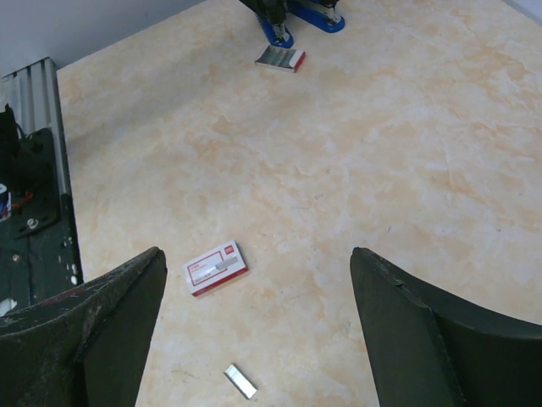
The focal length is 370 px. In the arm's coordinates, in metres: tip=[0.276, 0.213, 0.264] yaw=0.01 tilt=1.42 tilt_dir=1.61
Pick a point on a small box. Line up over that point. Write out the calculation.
Small box: pixel (218, 266)
Spot straight below the gripper: (309, 357)
Gap right in the image ≈ -0.097 m
Gap up in the image ≈ 0.097 m
Image right, in the arm's axes = (cos(yaw), sin(yaw)) = (cos(0.01), sin(0.01)) = (1.000, 0.010)
Image up, in the arm's axes = (-sin(yaw), cos(yaw)) = (-0.010, 1.000)
Move = gap right × image right + gap up × image up = -0.097 × (1.000, 0.010) + 0.097 × (-0.010, 1.000) = (-0.098, 0.096) m
Target = tip + move = (0.276, 0.213) + (-0.098, 0.096) = (0.178, 0.309) m
Length of the move = √((-0.098)² + 0.096²) = 0.137 m
Already lined up (within 0.02 m)? 0.137 ≥ 0.02, so no
